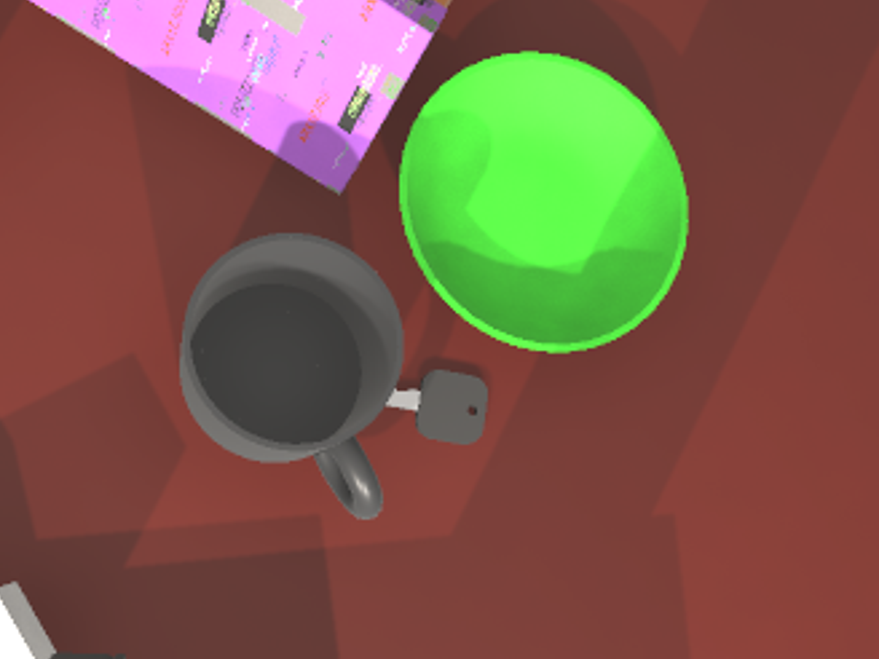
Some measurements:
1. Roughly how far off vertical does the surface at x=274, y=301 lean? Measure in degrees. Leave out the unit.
90
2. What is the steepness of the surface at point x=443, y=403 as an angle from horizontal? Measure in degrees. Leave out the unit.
0
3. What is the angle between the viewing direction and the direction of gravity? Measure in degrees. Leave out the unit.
19
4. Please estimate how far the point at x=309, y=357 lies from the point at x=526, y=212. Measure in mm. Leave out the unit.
109
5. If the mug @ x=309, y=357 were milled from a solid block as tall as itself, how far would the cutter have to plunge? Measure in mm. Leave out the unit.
58
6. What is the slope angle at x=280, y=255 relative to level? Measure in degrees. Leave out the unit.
90
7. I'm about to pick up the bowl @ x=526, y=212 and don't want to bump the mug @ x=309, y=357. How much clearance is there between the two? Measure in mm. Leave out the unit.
28
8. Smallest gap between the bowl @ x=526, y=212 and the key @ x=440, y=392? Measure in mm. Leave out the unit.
21
